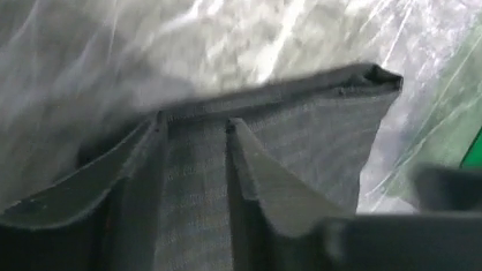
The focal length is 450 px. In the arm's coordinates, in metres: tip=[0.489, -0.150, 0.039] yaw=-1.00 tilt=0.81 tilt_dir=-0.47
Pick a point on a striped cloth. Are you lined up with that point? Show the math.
Striped cloth: at (313, 138)
Going straight down, the gripper lands at: (162, 103)
Gap right in the image ≈ 0.089 m
Gap up in the image ≈ -0.057 m
Image right, in the arm's axes = (cos(yaw), sin(yaw)) = (cos(-1.00), sin(-1.00)) = (0.540, -0.841)
Image up, in the arm's axes = (-sin(yaw), cos(yaw)) = (0.841, 0.540)
Move = gap right × image right + gap up × image up = 0.089 × (0.540, -0.841) + (-0.057) × (0.841, 0.540) = (0.000, -0.106) m
New position = tip + move = (0.489, -0.150) + (0.000, -0.106) = (0.489, -0.256) m
Distance to move = √(0.000² + (-0.106)²) = 0.106 m
Lined up (within 0.02 m)? 0.106 ≥ 0.02, so no
